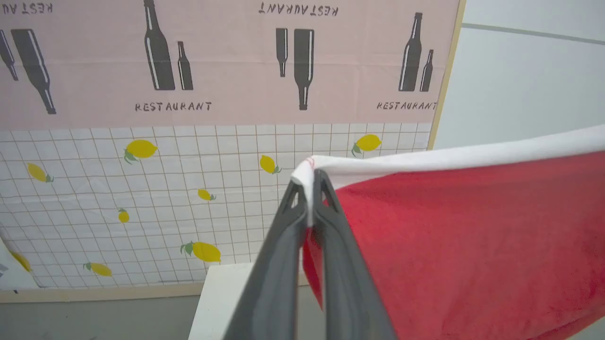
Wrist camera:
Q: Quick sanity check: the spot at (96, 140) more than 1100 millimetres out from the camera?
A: Nope
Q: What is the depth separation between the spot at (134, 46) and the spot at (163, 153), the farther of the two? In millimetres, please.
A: Seen from the camera, the spot at (163, 153) lies further off than the spot at (134, 46) by about 98 millimetres.
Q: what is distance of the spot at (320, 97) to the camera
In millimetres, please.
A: Relative to the camera, the spot at (320, 97) sits at a depth of 572 millimetres.
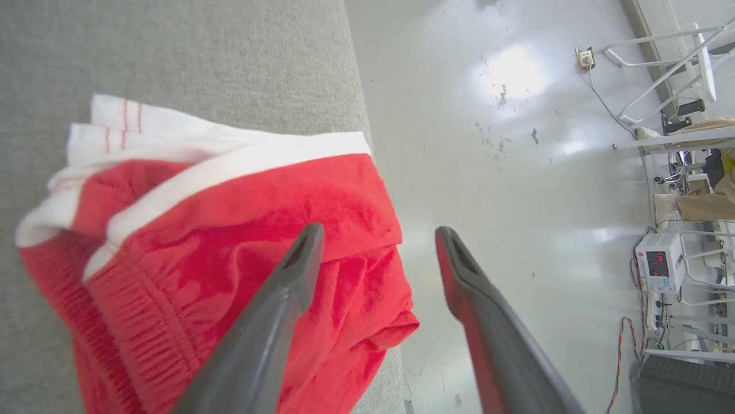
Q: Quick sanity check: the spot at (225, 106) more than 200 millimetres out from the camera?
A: Nope
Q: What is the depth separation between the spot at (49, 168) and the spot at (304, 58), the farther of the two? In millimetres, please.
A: Seen from the camera, the spot at (304, 58) lies further off than the spot at (49, 168) by about 78 millimetres.
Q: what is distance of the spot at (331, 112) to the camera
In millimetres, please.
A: Relative to the camera, the spot at (331, 112) sits at a depth of 185 millimetres.
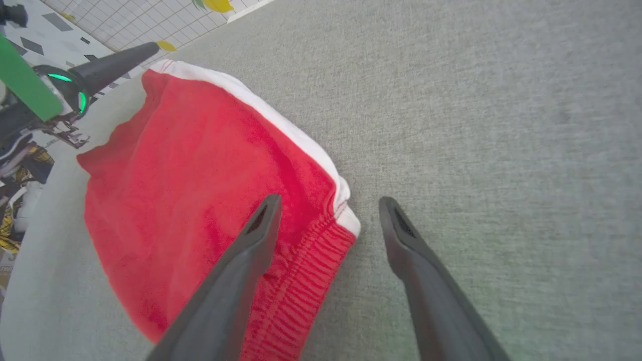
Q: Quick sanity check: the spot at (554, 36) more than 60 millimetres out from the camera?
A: Yep
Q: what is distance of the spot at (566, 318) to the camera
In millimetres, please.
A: Relative to the camera, the spot at (566, 318) sits at a depth of 79 millimetres.
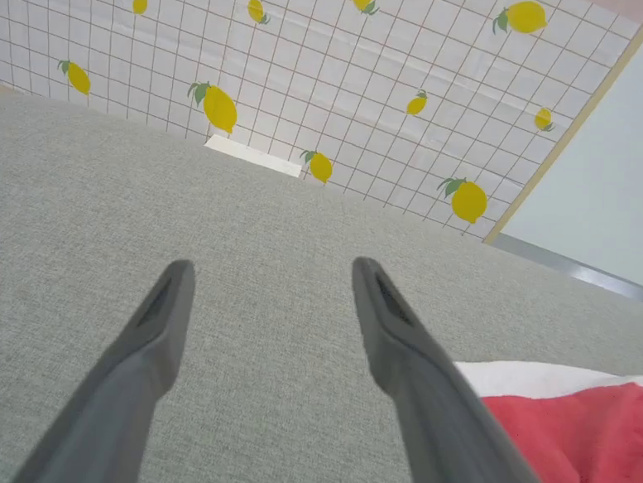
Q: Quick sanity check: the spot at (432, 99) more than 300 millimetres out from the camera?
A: Yep
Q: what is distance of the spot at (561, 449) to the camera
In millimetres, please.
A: Relative to the camera, the spot at (561, 449) sits at a depth of 234 millimetres.
